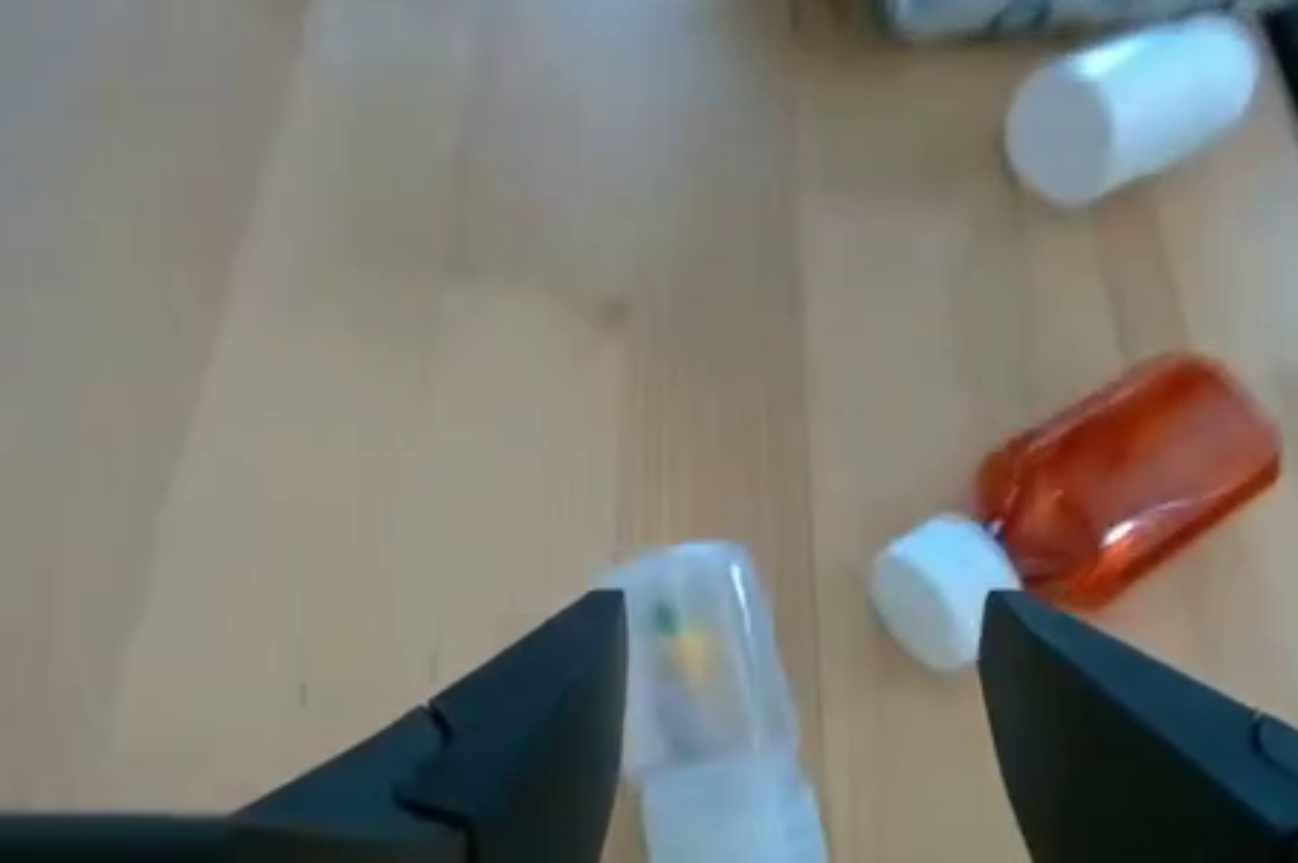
Width of the red bottle please.
A. 0.01 m
B. 0.08 m
C. 0.02 m
D. 0.04 m
D.
longest dimension the white roll at 1128,102
A. 0.13 m
B. 0.20 m
C. 0.09 m
D. 0.30 m
C.
From the camera, how far is the white roll at 1128,102?
A. 0.45 m
B. 0.27 m
B.
I'd like to know the width of the white roll at 1128,102.
A. 0.04 m
B. 0.08 m
A.
What is the distance between the camera and the red bottle?
A. 0.22 m
B. 0.12 m
A.
If you measured straight from the white roll at 1128,102 to the red bottle at 1116,479 with a ruler, what would you get?
A. 0.06 m
B. 0.12 m
C. 0.03 m
D. 0.02 m
B.
